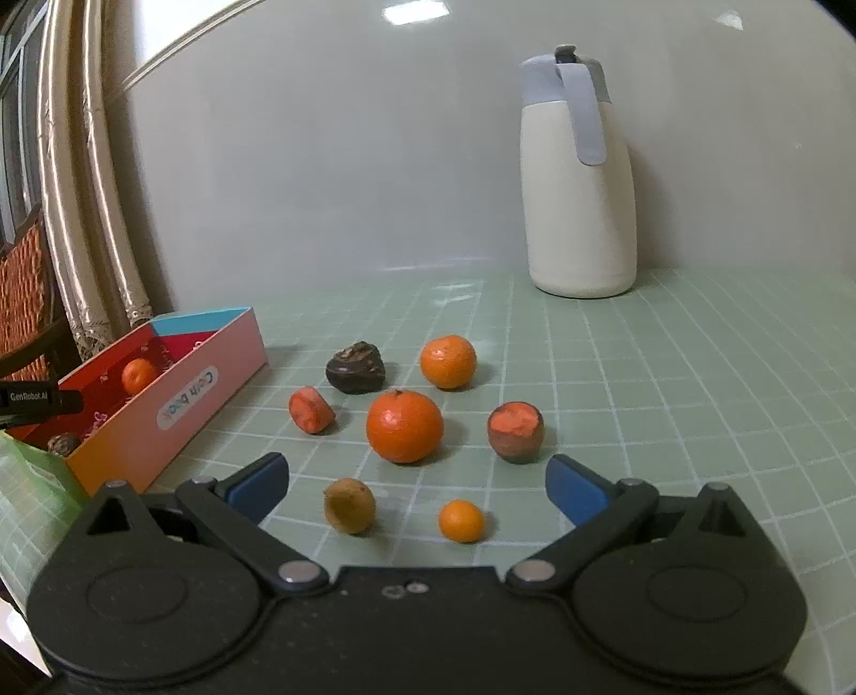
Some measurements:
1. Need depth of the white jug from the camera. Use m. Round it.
0.33m or so.
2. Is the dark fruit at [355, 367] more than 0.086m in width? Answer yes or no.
no
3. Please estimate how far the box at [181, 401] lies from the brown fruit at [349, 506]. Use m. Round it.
Best guess: 0.17m.
